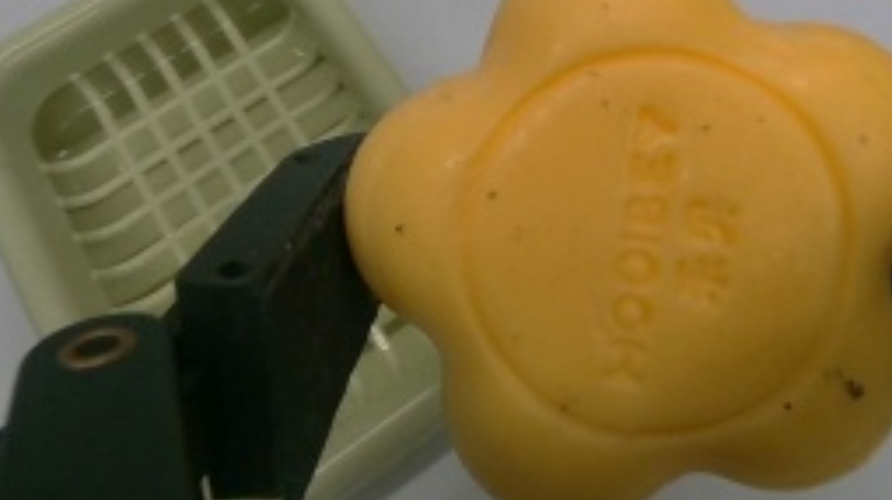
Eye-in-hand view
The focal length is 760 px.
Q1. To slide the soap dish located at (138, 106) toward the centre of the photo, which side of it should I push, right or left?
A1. Left.

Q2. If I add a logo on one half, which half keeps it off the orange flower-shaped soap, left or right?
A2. Left.

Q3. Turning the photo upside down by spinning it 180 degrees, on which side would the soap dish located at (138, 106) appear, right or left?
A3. Right.

